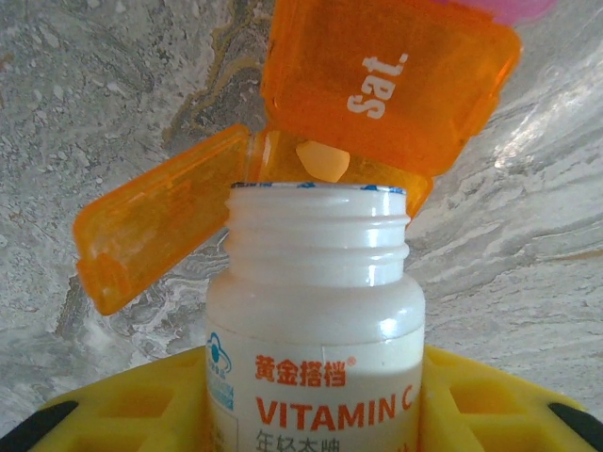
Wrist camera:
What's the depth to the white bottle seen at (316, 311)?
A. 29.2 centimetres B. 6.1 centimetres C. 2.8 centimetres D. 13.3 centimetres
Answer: B
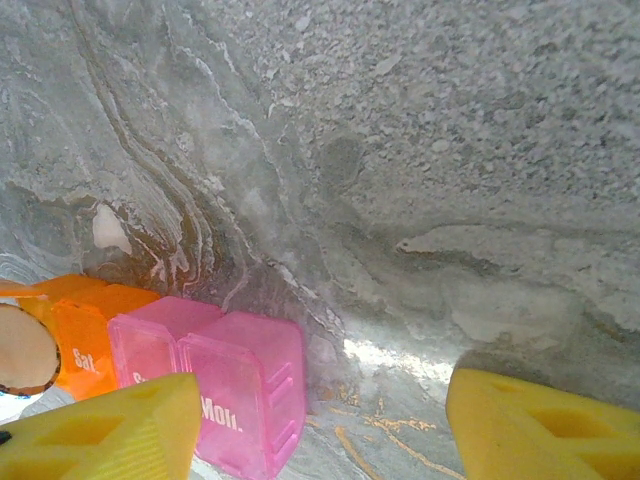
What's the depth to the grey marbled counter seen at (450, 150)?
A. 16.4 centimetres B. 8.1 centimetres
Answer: B
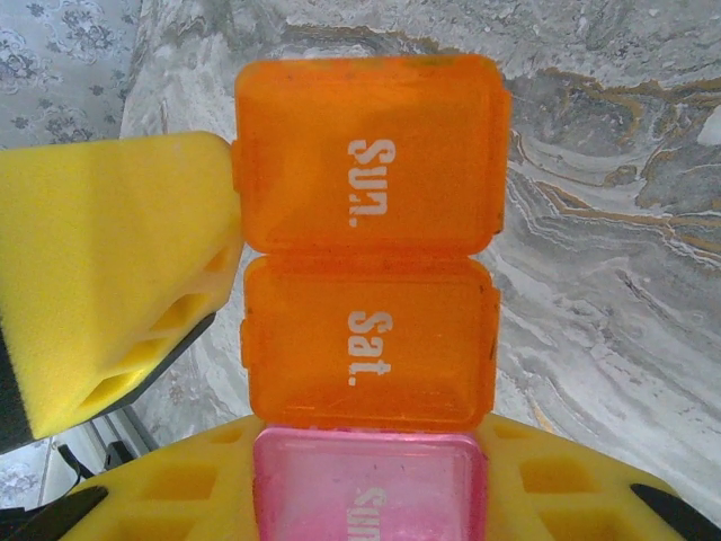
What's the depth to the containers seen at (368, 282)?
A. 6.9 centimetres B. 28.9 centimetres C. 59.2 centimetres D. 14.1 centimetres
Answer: A
